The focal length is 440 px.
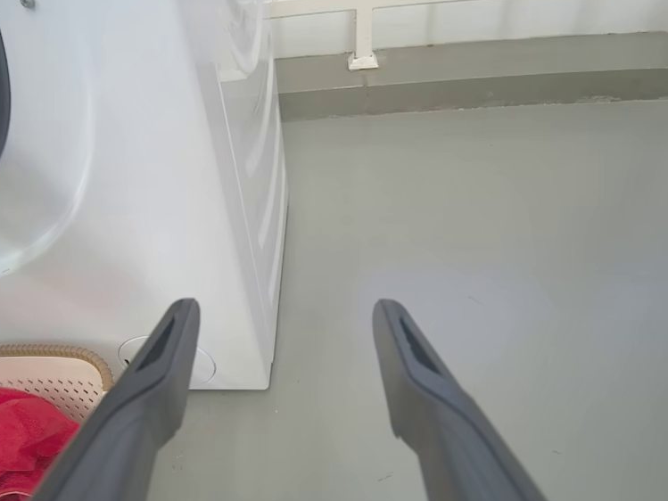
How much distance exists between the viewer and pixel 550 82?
3.279 ft

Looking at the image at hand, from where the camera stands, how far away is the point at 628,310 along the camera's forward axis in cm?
59.4

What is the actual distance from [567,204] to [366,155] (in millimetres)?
362

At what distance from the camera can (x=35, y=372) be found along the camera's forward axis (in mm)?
408

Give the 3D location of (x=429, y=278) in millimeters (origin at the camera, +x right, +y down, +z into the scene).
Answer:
(132, 39, 645)

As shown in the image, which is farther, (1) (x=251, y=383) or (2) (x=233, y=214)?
(1) (x=251, y=383)

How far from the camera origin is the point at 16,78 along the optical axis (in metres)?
0.252

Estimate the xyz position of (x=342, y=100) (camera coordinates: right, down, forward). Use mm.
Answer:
(17, -337, 983)

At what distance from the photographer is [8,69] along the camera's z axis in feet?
0.814

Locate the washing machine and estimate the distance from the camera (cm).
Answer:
(129,144), 26.8 cm

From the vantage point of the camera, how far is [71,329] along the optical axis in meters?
0.403

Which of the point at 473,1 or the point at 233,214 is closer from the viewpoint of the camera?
the point at 233,214

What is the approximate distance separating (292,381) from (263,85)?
0.346 metres

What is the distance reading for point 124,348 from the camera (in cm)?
42.1

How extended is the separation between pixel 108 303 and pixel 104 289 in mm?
19

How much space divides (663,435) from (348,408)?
0.310 meters

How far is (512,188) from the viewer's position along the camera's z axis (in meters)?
0.802

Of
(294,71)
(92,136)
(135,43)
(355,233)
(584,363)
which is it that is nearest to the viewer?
(135,43)
